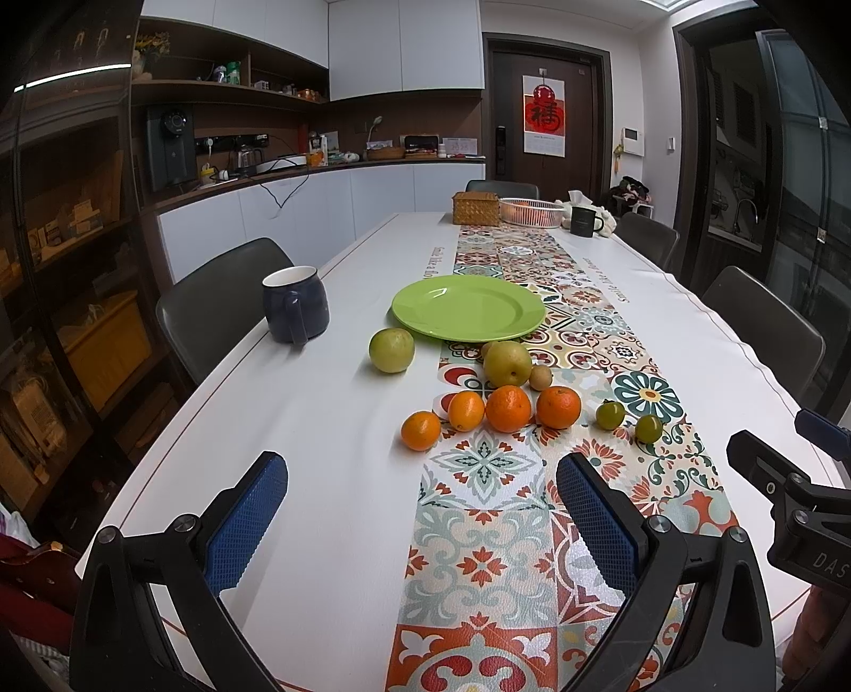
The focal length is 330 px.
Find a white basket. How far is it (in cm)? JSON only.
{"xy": [532, 212], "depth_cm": 98.7}
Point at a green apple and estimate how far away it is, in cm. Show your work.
Location: (392, 350)
Edges: (368, 351), (415, 351)
Size in pixels = 415 - 368 = 47 px
True size ~ 4.9 cm
Depth = focal length * true size / size in pixels = 330 * 4.9 / 47 = 34.4 cm
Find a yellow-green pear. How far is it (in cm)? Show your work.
Location: (507, 363)
Edges: (483, 364), (532, 363)
Size in pixels = sqrt((532 - 483)**2 + (364 - 363)**2) = 49 px
True size ~ 4.8 cm
Depth = focal length * true size / size in pixels = 330 * 4.8 / 49 = 32.3 cm
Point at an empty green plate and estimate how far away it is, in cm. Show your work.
Location: (468, 309)
Edges: (391, 303), (546, 314)
Size in pixels = sqrt((546 - 391)**2 + (314 - 303)**2) = 155 px
True size ~ 21.8 cm
Depth = focal length * true size / size in pixels = 330 * 21.8 / 155 = 46.4 cm
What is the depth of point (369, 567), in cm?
18.4
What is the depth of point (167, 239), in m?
0.681
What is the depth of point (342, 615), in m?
0.154
